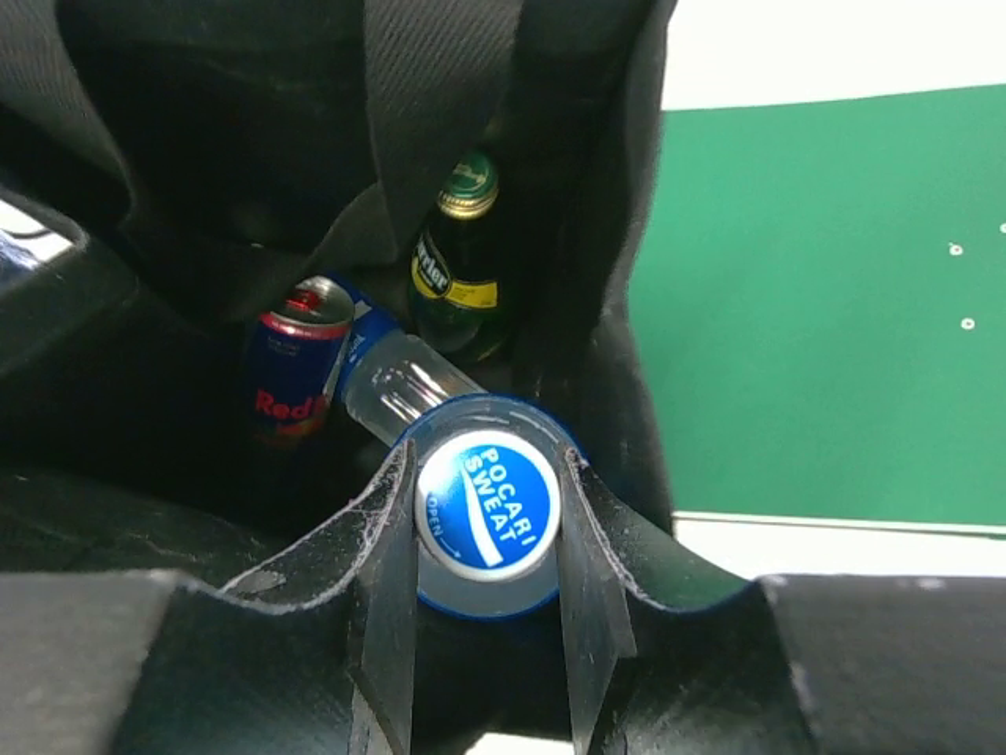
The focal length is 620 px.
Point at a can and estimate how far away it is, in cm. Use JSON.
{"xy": [299, 342], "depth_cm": 30.3}
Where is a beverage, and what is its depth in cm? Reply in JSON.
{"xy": [462, 291], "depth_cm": 32.4}
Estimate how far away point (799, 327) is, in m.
0.418
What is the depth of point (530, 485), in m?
0.124
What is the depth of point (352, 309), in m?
0.325
